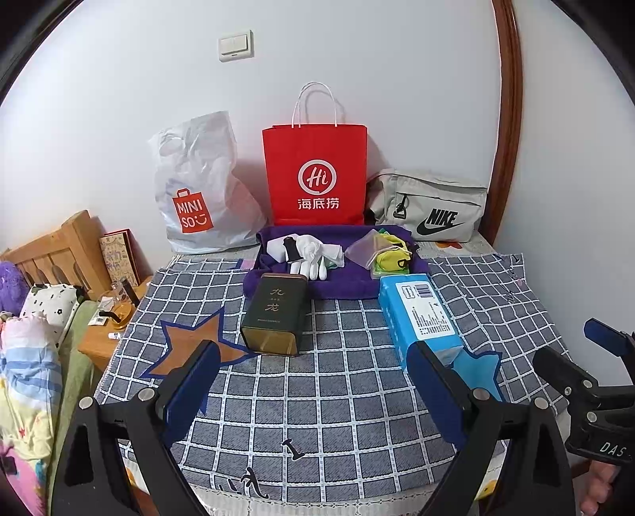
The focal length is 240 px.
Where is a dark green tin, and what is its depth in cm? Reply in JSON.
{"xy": [276, 314], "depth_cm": 33.5}
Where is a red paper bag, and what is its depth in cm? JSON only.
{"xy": [316, 175], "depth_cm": 51.6}
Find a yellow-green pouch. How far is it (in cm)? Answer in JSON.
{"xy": [391, 254], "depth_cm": 44.7}
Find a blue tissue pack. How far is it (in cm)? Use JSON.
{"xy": [423, 318], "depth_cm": 32.6}
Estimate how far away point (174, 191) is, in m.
0.439
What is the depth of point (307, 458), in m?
0.231
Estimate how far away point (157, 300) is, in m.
0.437
